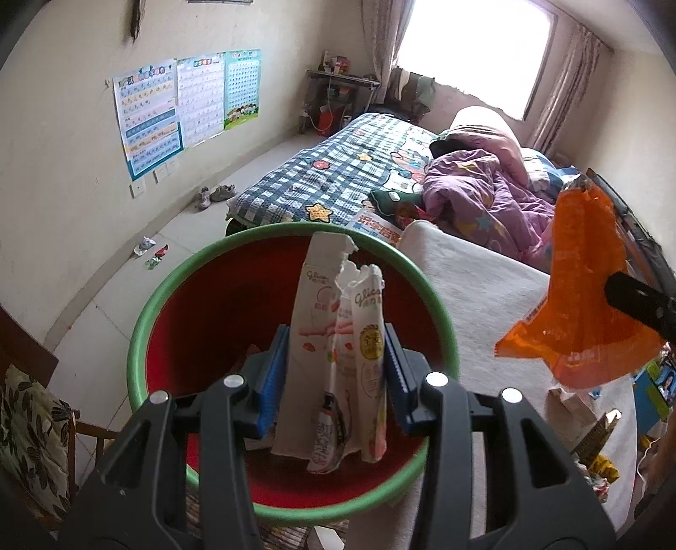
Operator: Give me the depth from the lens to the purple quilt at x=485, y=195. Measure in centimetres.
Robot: 94.5
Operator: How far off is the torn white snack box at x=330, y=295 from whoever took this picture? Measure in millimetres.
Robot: 109
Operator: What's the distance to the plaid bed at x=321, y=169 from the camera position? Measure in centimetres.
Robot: 108.6
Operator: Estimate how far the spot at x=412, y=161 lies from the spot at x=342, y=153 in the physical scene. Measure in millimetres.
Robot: 432
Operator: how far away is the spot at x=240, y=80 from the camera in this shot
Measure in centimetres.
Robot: 139.5
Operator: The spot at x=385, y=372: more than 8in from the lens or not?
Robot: no
